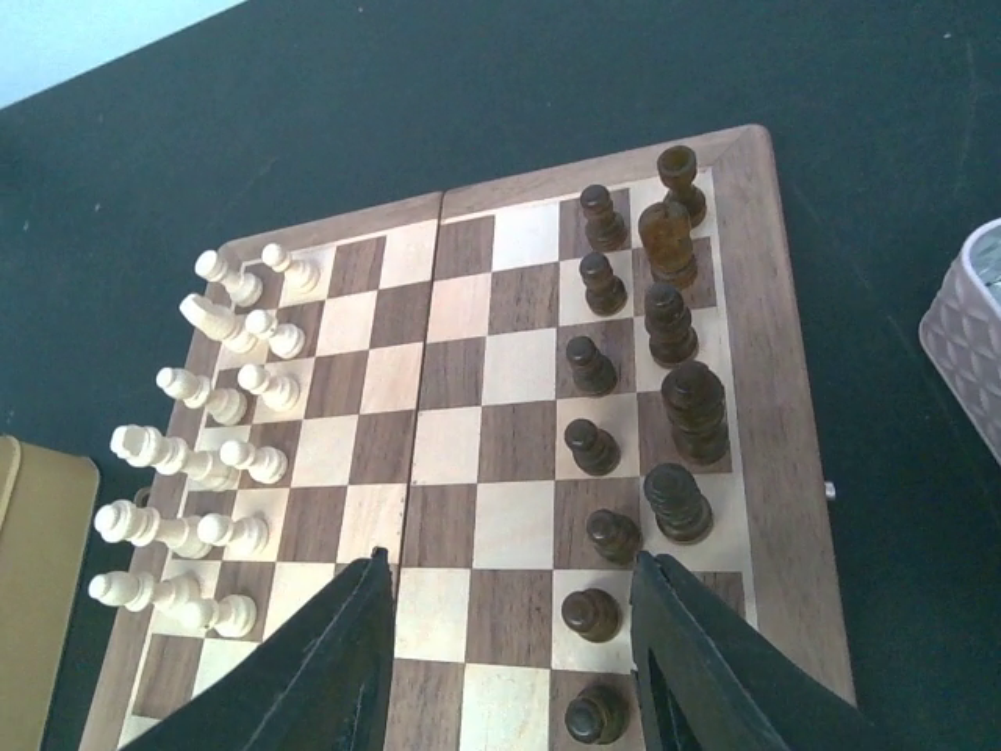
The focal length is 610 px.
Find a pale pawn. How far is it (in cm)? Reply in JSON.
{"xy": [241, 285], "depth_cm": 30.7}
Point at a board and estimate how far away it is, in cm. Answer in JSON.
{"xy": [440, 324], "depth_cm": 26.2}
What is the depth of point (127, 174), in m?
0.467
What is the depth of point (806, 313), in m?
0.231
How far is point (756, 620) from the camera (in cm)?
17.7
